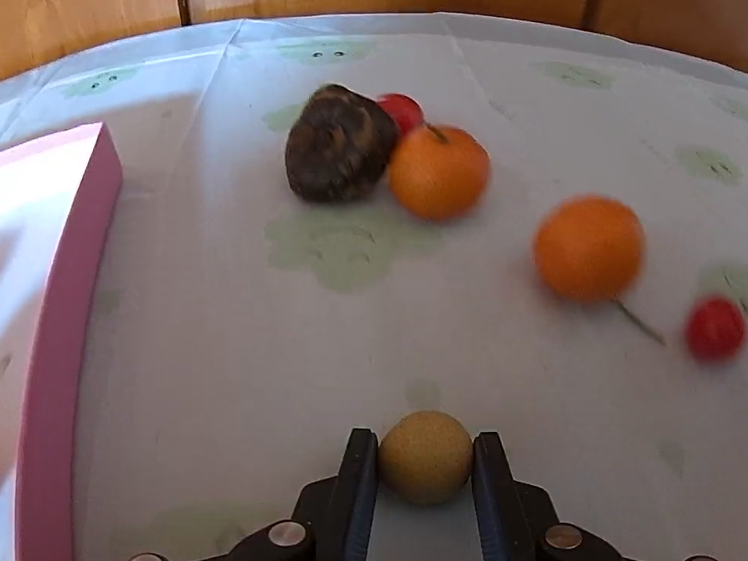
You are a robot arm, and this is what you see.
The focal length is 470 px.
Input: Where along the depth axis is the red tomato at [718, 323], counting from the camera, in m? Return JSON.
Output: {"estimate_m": 0.149}
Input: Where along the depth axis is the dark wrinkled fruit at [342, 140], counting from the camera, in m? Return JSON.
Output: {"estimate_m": 0.176}
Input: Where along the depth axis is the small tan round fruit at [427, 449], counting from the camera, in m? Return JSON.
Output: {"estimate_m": 0.110}
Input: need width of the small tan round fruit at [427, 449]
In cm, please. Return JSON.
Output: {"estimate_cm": 2.4}
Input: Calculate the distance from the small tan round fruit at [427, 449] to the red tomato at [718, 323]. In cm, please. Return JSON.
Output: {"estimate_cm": 11.8}
